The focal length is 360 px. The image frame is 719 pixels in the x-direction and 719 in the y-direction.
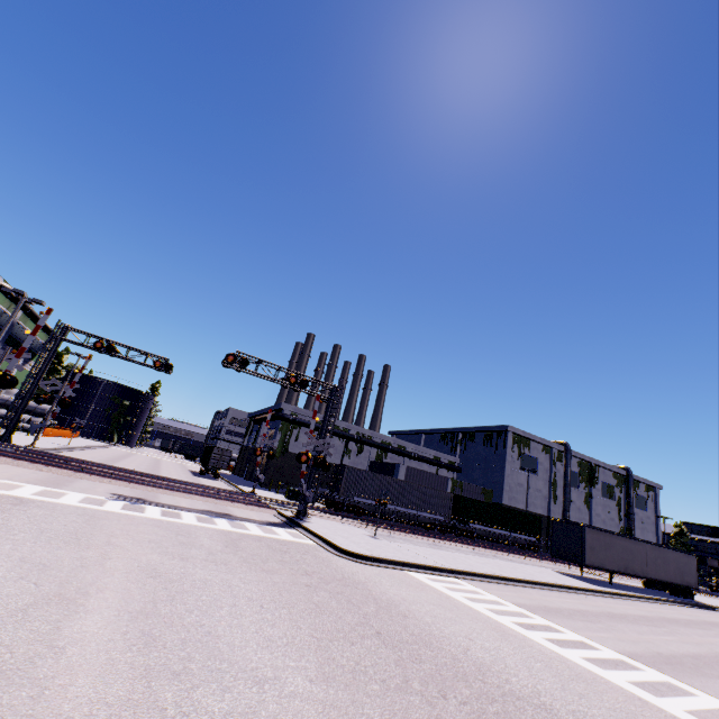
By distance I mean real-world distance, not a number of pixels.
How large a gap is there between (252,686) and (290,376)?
19575mm

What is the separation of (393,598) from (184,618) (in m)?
6.33

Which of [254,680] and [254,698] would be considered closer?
[254,698]

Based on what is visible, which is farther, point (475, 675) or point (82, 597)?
point (475, 675)

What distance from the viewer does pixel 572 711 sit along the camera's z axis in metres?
6.08

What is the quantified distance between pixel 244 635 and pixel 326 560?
782cm

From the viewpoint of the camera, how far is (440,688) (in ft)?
19.1

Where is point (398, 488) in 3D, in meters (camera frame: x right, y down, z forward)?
(3.60, 11.94, 33.38)

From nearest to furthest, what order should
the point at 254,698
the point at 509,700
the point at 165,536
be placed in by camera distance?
the point at 254,698 → the point at 509,700 → the point at 165,536

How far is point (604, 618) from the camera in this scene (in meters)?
14.8

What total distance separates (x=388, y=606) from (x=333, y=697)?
16.9 ft

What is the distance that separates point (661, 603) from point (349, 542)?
23.8 metres

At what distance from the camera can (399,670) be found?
6.09 meters

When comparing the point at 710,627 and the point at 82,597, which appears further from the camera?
the point at 710,627

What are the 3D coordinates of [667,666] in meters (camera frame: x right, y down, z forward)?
(8.60, 8.57, 10.03)

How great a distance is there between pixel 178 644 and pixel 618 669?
33.9 ft

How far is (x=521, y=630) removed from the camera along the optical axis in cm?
1017

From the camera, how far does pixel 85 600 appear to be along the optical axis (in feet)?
19.4

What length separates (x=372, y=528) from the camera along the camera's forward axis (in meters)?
25.7

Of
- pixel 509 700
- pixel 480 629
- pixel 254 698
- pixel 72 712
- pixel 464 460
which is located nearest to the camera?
pixel 72 712

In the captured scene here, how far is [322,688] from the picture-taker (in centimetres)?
502

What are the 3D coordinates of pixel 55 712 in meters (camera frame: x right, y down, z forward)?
(-2.97, 3.46, 3.52)

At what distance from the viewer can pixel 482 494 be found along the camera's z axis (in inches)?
1981
